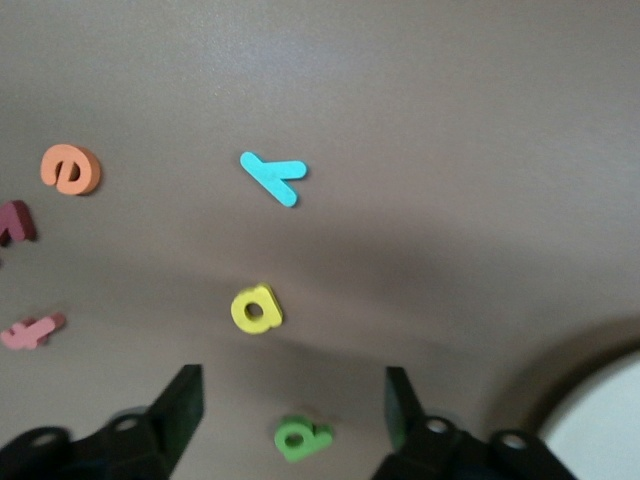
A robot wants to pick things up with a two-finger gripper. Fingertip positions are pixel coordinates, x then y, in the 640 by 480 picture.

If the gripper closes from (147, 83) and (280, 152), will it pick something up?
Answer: No

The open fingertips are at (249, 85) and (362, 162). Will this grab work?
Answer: No

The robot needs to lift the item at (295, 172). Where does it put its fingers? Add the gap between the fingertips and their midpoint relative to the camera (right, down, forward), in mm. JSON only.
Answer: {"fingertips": [[222, 167], [322, 183]], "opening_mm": 52, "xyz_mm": [-26, -34, 201]}

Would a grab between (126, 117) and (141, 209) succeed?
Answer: No

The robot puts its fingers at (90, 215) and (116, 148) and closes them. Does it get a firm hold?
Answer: No

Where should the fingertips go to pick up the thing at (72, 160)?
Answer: [[65, 122], [83, 213]]

